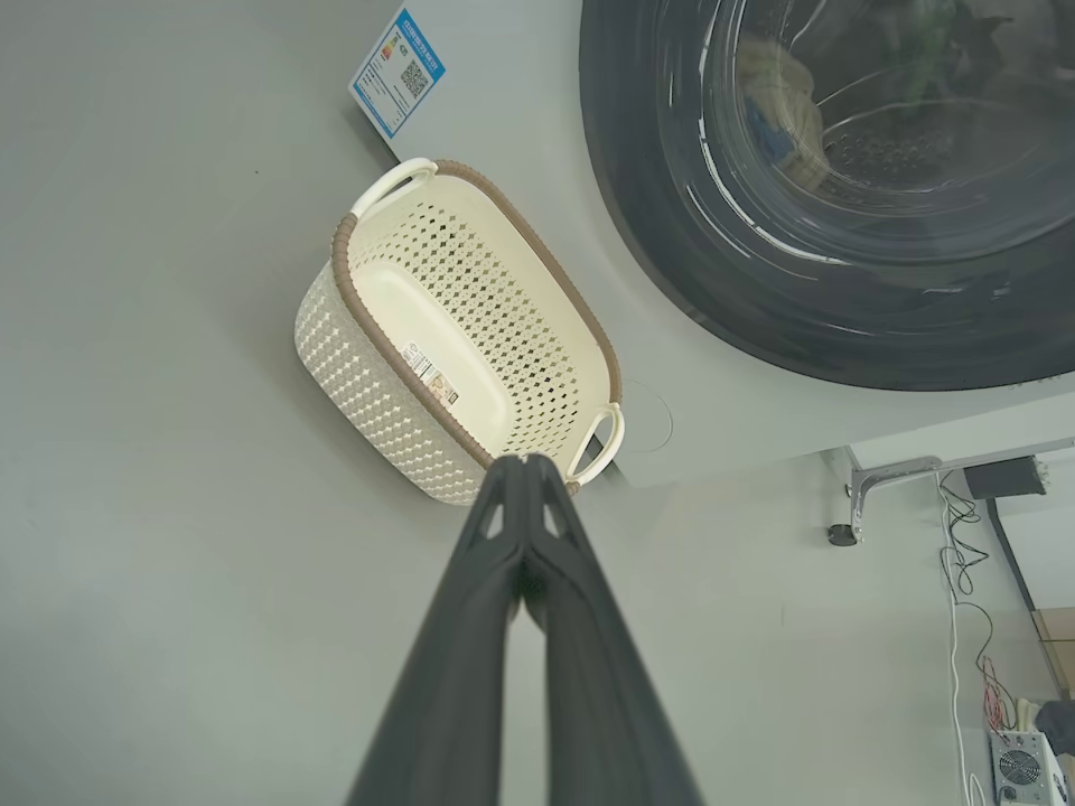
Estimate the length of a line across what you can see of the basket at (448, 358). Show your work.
Actual span ≈ 24.1 cm
Edges: (361, 430), (560, 268)
Span in pixels = sqrt((560 - 361)^2 + (430 - 268)^2) = 257 px
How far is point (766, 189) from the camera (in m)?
0.434
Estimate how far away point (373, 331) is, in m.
0.366
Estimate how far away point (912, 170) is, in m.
0.401
